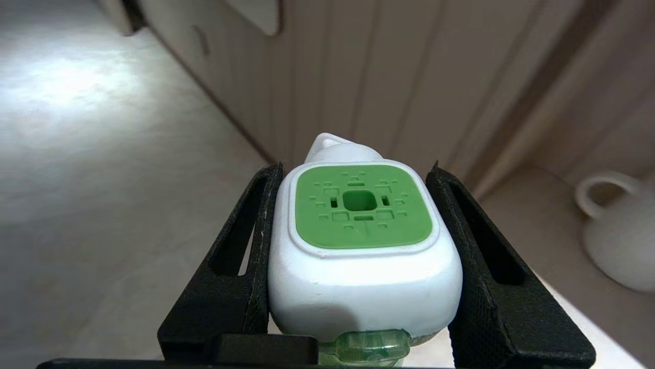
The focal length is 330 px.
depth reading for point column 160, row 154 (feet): 4
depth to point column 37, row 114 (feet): 5
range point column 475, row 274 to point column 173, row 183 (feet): 4
